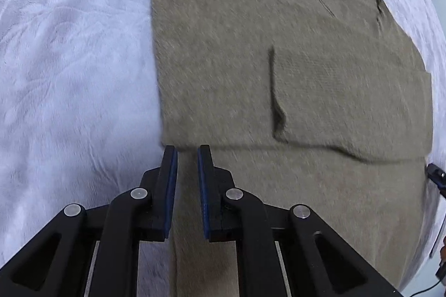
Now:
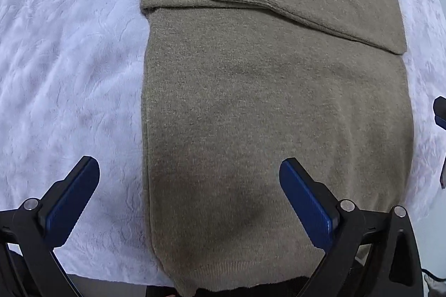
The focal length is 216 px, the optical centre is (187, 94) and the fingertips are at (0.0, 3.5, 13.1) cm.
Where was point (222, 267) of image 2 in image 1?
out of view
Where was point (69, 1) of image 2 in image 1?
[38, 94]
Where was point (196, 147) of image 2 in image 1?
out of view
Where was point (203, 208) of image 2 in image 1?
out of view
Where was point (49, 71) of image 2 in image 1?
[18, 204]
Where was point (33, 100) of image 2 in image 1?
[3, 237]
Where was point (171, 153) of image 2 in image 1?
out of view
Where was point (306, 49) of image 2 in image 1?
[364, 198]
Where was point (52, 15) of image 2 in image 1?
[12, 114]
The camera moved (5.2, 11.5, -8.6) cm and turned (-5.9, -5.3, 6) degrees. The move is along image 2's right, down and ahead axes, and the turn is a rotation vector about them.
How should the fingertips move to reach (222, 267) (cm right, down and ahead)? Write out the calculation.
Same point in image 1: out of view, so can't triangulate
Depth by eye ≈ 17.2 cm
Right of the camera ≈ 3.6 cm
Down from the camera ≈ 18.3 cm
From the fingertips = (right, down, depth) - fingertips = (3.6, 18.3, 17.2) - (0.0, 3.5, 13.1) = (3.6, 14.8, 4.1) cm
Is that point where the fingertips would close? no
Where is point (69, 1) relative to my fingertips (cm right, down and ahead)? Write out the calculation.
Same point in image 1: (38, 94)
Lens distortion: too large to triangulate
Depth by eye ≈ 22.8 cm
Right of the camera ≈ -15.0 cm
Down from the camera ≈ -11.8 cm
From the fingertips = (right, down, depth) - fingertips = (-15.0, -11.8, 22.8) - (0.0, 3.5, 13.1) = (-15.0, -15.3, 9.7) cm
Is that point where the fingertips would close? no
